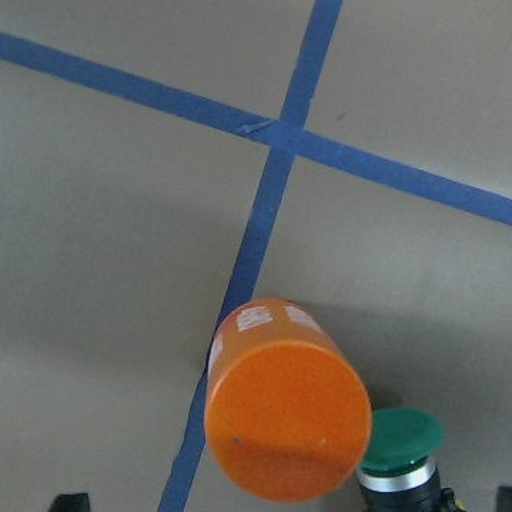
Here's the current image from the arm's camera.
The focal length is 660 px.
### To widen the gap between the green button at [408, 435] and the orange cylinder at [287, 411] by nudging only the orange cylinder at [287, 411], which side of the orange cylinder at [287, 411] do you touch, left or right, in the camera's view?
right

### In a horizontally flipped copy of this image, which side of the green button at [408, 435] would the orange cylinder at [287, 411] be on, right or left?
right

